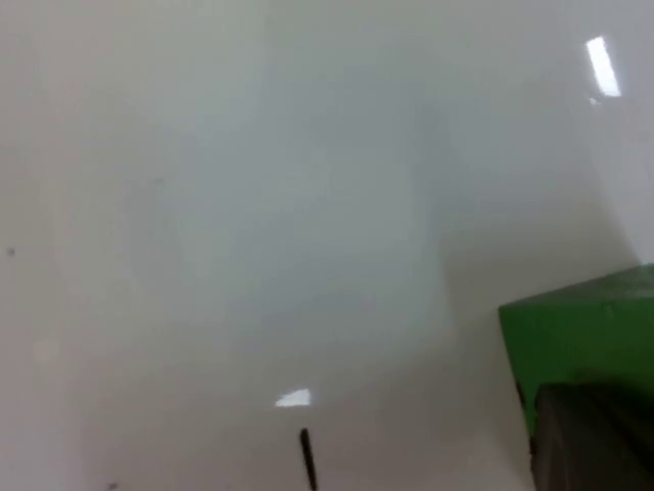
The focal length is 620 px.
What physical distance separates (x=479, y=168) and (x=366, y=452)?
74mm

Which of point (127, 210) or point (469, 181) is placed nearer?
point (127, 210)

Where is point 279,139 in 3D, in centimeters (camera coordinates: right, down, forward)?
(-1.2, -2.6, 13.8)

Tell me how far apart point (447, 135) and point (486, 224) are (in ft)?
0.079

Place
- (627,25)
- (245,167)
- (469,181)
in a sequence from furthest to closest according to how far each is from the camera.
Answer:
(627,25), (469,181), (245,167)

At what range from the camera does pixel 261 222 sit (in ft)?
0.440

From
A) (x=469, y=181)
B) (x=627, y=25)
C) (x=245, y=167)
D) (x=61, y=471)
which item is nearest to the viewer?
(x=61, y=471)

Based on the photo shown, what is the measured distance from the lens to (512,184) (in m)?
0.160

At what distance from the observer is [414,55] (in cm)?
15.4

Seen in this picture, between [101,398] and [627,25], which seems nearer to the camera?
[101,398]

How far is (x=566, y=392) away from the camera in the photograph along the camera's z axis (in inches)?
4.38

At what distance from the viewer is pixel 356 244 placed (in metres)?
0.142

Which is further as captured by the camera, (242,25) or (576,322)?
(242,25)

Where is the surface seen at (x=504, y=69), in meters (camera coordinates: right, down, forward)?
(0.045, -0.049, 0.164)

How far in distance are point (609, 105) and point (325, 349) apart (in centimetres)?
10.8

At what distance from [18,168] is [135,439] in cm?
5.5

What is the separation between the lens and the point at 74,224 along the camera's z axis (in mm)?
120

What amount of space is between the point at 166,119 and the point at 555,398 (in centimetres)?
9.2

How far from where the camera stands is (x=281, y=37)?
0.142 metres

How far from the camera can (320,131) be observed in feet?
0.466

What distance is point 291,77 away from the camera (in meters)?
0.141

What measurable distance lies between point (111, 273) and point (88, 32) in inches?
1.91

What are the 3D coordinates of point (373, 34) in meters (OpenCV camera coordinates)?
(0.010, -0.053, 0.151)
